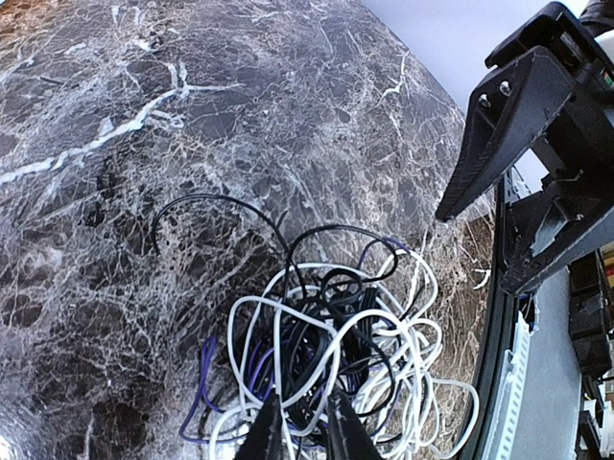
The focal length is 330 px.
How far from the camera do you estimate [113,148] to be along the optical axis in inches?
5.93

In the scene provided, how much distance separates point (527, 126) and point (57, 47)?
249 mm

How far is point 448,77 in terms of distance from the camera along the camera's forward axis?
507 millimetres

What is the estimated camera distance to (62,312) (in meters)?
0.114

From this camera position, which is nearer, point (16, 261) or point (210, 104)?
point (16, 261)

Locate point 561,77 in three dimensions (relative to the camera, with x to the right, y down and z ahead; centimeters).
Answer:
(9.4, -5.5, 8.2)

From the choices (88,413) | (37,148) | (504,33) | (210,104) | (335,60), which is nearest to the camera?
(88,413)

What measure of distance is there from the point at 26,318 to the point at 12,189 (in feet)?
0.201

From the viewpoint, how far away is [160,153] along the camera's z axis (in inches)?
6.52

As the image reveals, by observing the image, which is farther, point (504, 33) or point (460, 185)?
point (504, 33)

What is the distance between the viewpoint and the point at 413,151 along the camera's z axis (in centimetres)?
31.6

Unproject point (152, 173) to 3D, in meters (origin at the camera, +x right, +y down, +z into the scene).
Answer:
(-0.077, -0.030, 0.159)

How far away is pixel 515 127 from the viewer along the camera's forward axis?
9.6 centimetres

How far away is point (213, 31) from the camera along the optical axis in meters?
0.220

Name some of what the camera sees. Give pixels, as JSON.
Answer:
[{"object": "cables", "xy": [336, 356]}]

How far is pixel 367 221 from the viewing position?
237mm

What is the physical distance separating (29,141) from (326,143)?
7.83 inches

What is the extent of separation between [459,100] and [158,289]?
588mm
